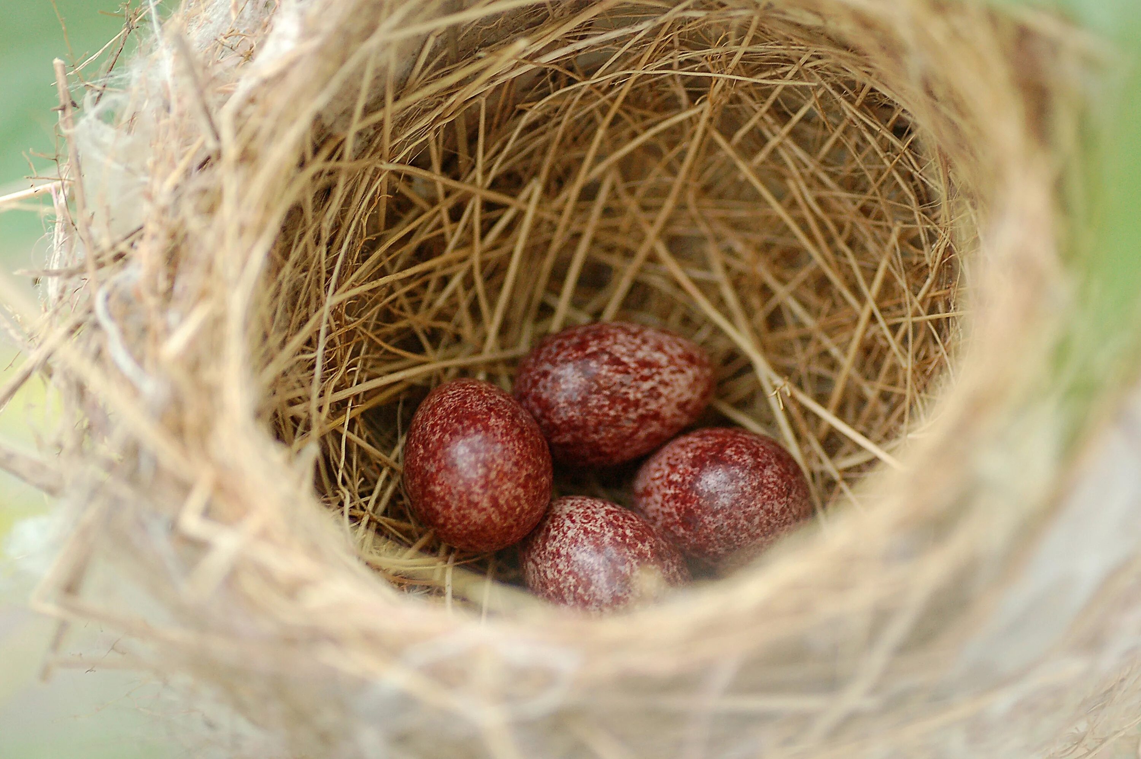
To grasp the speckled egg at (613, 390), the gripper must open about 11 mm.
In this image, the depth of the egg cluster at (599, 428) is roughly 90 mm.
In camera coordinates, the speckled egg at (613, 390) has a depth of 89 mm.
